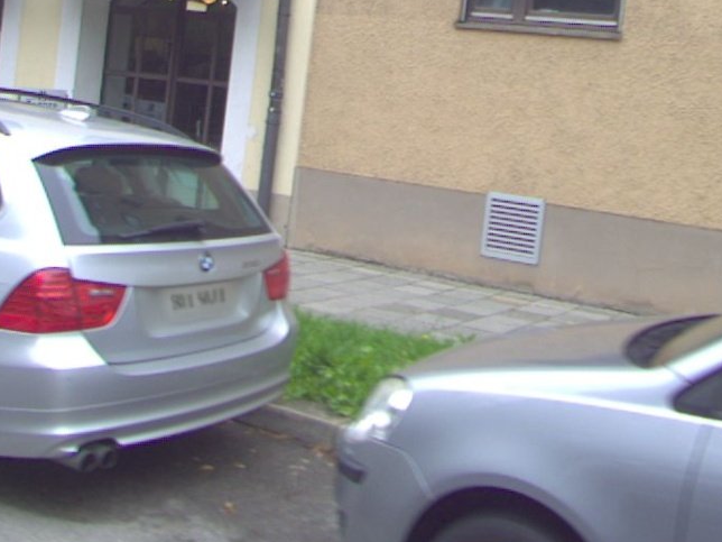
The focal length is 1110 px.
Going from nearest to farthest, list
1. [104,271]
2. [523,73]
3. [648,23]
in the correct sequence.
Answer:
[104,271], [648,23], [523,73]

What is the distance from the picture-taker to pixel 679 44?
9032 mm

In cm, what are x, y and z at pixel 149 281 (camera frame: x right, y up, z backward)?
(-77, -3, -411)

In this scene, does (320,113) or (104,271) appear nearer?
(104,271)

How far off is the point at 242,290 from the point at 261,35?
7.07 meters

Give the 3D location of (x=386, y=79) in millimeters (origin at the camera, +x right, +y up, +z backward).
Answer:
(247, 1761, -10424)

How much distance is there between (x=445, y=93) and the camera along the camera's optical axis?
1013 cm

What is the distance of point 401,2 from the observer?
10.3 m

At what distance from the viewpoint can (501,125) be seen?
9.87 metres

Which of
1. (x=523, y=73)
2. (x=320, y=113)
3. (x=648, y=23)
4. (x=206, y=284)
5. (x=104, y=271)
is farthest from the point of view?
(x=320, y=113)

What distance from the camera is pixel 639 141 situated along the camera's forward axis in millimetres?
9237

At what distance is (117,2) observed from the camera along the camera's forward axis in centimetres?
1274

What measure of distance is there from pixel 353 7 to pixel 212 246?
6.63 meters

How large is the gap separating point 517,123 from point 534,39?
736mm

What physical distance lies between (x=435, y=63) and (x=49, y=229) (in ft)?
22.0

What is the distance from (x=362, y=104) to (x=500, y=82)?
56.9 inches

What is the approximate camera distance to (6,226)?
3.94 m

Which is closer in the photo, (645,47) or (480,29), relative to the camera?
(645,47)

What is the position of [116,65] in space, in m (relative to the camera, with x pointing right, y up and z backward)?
(-2.85, 2.32, -12.90)

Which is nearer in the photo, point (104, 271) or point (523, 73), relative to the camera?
point (104, 271)

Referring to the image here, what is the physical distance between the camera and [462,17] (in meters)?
10.0

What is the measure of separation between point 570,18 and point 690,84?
1255mm

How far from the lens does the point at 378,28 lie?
10.5 m
